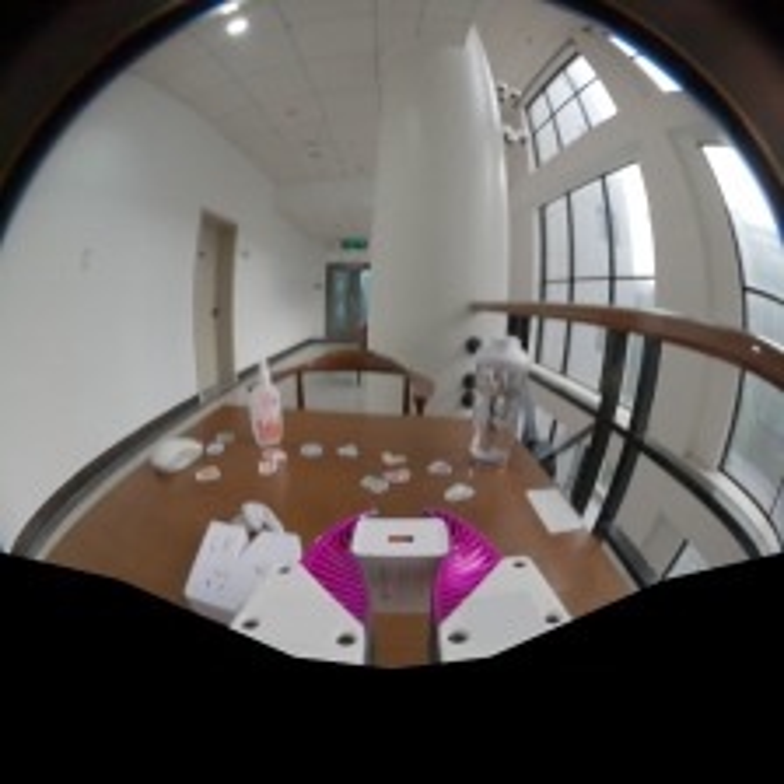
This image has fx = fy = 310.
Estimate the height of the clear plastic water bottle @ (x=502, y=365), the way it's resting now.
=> 0.195 m
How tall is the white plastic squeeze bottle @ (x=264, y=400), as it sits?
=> 0.120 m
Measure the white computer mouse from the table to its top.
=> 0.035 m
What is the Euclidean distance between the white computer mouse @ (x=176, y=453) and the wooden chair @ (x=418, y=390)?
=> 0.691 m
